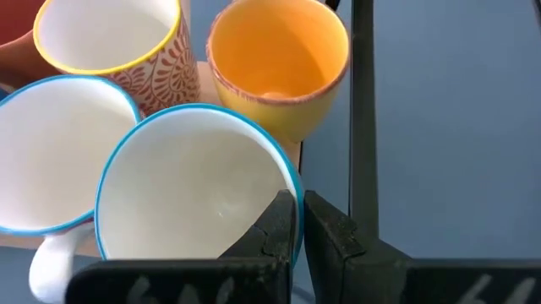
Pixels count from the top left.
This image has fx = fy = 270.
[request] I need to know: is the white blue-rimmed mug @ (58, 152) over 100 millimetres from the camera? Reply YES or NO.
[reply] YES
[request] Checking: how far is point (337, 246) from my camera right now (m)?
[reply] That's 0.064 metres.
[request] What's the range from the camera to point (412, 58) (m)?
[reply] Around 0.328 metres.
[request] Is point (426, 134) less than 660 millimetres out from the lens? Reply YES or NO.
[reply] YES
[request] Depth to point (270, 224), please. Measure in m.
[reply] Roughly 0.076 metres from the viewpoint.
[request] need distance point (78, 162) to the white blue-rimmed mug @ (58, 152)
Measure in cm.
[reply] Somewhere around 1.1 centimetres.
